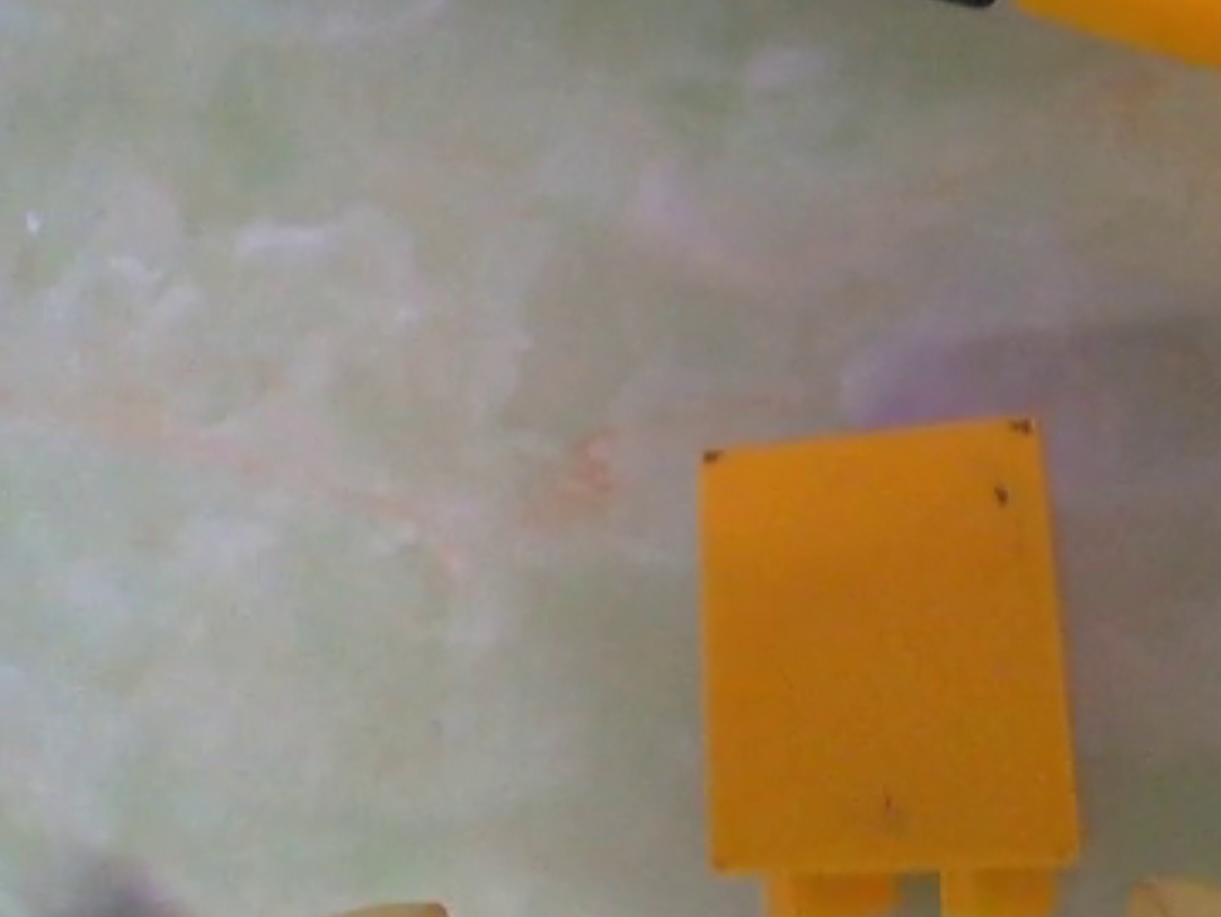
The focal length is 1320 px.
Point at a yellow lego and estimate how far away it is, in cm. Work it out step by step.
Pixel: (887, 658)
Edge pixels: (701, 682), (1066, 669)
Size in pixels = √((1066 - 701)² + (682 - 669)²) = 365 px
Real size ≈ 3.2 cm
Distance = focal length × real size / size in pixels = 1320 × 3.2 / 365 = 11.6 cm
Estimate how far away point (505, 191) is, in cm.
17.4
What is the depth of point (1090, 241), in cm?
15.3
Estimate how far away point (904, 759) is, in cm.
11.2
